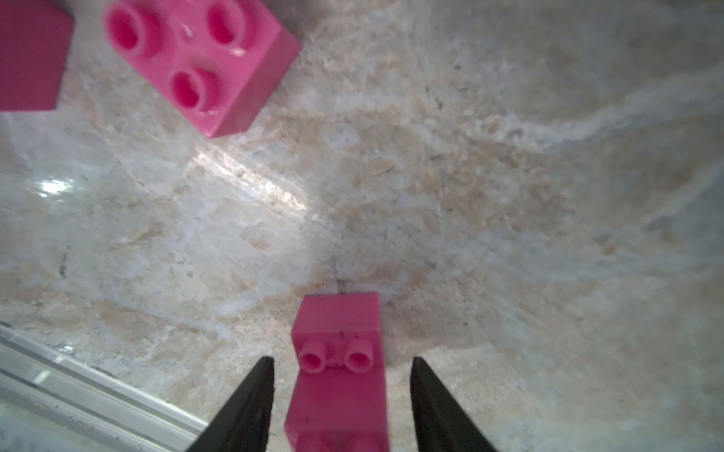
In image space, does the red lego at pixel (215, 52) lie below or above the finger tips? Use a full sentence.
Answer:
The red lego at pixel (215, 52) appears above the finger tips in the image.
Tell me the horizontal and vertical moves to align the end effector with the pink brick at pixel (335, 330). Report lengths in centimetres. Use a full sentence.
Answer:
Before approaching the pink brick at pixel (335, 330), the arm must first move 0.5 cm left and 2.0 cm up.
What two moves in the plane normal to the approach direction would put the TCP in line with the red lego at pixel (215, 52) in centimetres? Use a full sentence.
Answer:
To line the gripper up with the red lego at pixel (215, 52), it should move 3.1 cm left and 9.5 cm up.
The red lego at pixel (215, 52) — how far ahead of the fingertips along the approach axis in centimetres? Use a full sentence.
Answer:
The along-axis distance from the fingertips to the red lego at pixel (215, 52) works out to 0.6 cm.
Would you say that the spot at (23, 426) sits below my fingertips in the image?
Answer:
Yes.
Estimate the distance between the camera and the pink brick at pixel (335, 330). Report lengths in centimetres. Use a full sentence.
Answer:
The distance between the camera and the pink brick at pixel (335, 330) comes out to 8.5 cm.
